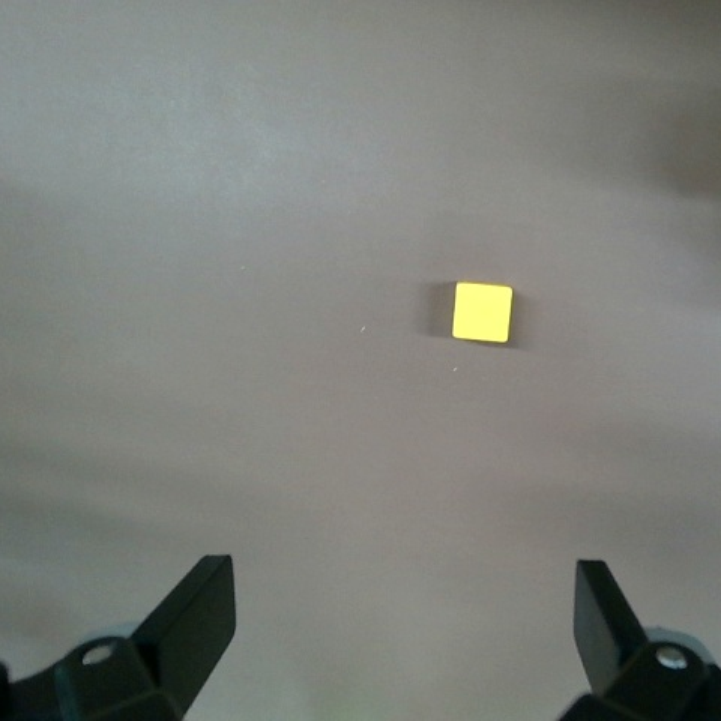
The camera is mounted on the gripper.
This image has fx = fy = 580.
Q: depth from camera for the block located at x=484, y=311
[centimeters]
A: 52 centimeters
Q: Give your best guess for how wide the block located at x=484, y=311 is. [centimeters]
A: 5 centimeters
